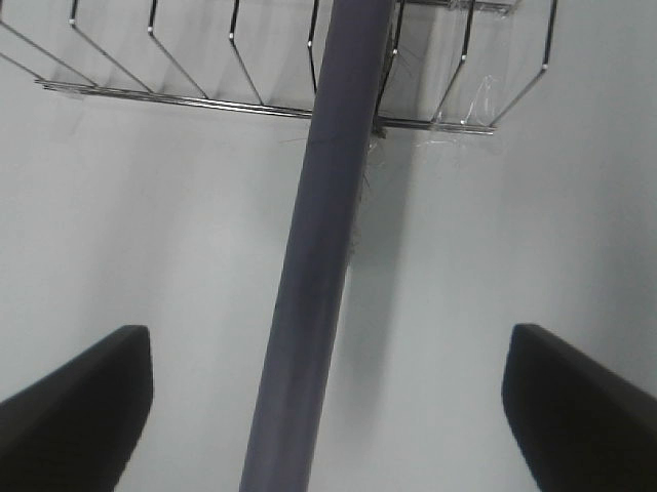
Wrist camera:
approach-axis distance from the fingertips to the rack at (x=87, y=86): 26.1 cm.
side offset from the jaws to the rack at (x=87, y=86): Left by 15.6 cm.
